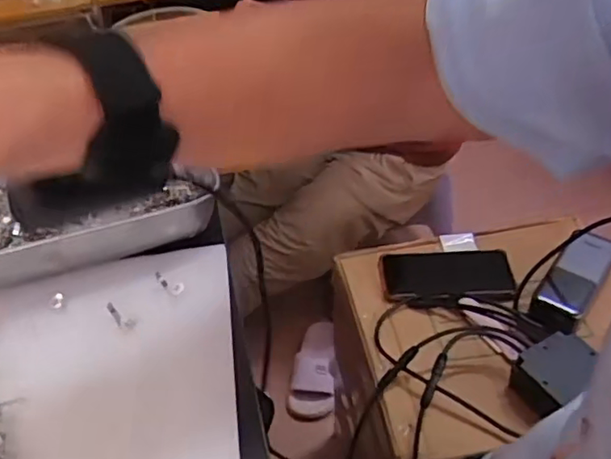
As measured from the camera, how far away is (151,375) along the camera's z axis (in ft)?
1.198

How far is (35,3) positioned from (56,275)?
129.8cm

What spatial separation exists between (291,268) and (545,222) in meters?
0.476

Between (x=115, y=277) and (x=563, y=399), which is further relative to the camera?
(x=563, y=399)

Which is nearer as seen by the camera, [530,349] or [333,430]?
[530,349]

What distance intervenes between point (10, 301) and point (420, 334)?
18.36 inches

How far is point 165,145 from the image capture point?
0.235 metres

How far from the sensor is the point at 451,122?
326mm

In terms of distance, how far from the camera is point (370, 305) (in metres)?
0.743

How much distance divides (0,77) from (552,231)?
73.8 cm

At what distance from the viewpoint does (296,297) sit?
4.903ft

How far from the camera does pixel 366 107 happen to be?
12.05 inches

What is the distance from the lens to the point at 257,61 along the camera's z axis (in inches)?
10.38

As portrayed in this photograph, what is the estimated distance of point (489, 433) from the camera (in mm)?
613

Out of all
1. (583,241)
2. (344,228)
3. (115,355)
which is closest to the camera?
(115,355)

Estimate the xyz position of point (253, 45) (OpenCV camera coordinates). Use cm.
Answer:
(-2.3, -8.0, 26.1)

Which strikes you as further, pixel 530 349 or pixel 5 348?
pixel 530 349

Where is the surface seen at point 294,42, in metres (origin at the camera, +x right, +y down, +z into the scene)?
(-0.005, -0.084, 0.268)

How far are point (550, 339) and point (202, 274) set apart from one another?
0.403 m

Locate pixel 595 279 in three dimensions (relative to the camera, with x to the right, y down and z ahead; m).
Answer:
(0.328, 0.056, 0.700)

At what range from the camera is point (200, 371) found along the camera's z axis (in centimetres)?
36.9

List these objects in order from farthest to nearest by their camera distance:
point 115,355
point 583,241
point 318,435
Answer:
point 318,435
point 583,241
point 115,355

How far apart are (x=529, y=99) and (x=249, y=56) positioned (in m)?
0.133
